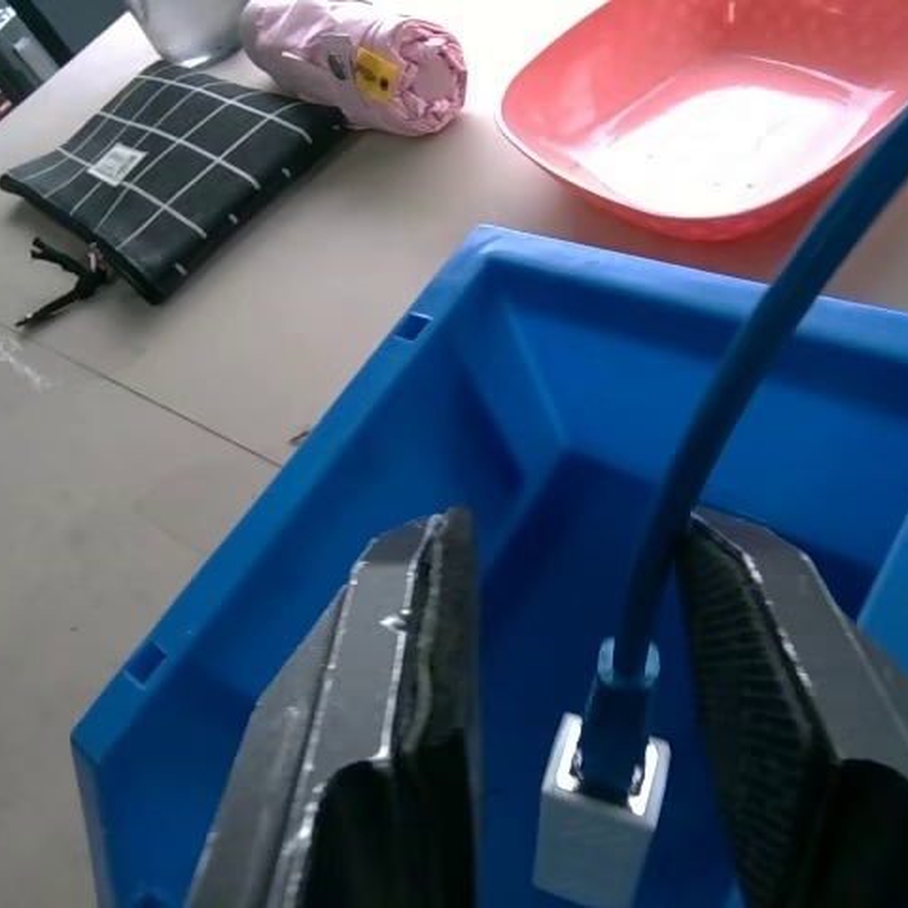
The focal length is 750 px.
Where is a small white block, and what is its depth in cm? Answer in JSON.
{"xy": [593, 842], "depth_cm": 9.9}
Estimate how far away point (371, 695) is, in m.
0.061
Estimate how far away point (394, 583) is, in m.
0.074
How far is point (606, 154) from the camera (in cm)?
32.4
